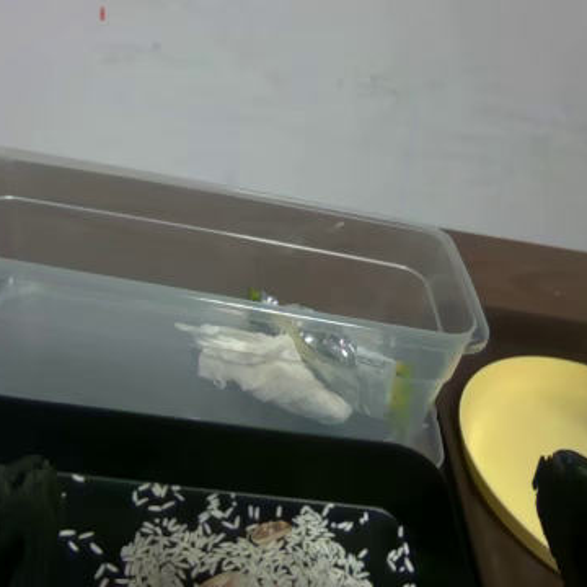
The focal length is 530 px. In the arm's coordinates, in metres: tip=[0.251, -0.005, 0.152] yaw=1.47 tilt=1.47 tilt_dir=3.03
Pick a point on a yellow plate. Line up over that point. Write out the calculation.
Yellow plate: pixel (543, 405)
Going straight down, the gripper lands: below the image
Offset right in the image: about 0.203 m
Offset up in the image: about 0.209 m
Image right, in the arm's axes = (cos(yaw), sin(yaw)) = (cos(1.47), sin(1.47)) = (0.101, 0.995)
Image up, in the arm's axes = (-sin(yaw), cos(yaw)) = (-0.995, 0.101)
Move = offset right * image right + offset up * image up = 0.203 * (0.101, 0.995) + 0.209 * (-0.995, 0.101) = (-0.187, 0.223) m
New position = tip + move = (0.251, -0.005) + (-0.187, 0.223) = (0.064, 0.218) m
Distance to move = sqrt((-0.187)^2 + 0.223^2) = 0.291 m
Lined up to begin with (within 0.02 m)? 0.291 >= 0.02, so no
